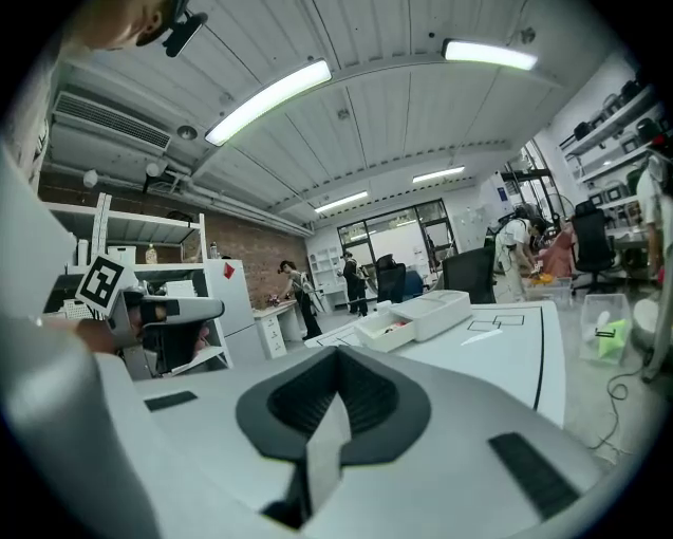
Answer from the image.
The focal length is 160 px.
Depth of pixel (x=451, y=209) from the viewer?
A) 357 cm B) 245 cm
A
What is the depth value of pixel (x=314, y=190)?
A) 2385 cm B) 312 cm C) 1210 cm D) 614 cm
B
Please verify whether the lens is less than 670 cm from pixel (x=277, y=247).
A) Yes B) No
A
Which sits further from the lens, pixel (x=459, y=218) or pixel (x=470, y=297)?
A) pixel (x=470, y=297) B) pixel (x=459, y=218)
B
